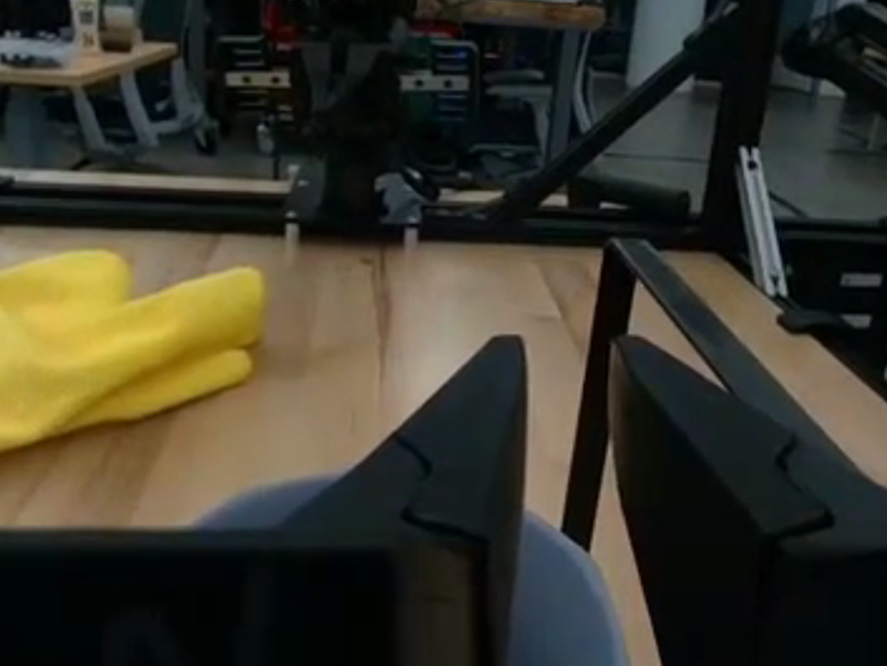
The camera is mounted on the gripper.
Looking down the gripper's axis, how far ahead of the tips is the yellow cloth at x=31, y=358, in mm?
Roughly 264 millimeters
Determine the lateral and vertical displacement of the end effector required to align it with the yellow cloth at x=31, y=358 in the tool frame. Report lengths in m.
Left 0.251 meters and down 0.138 meters
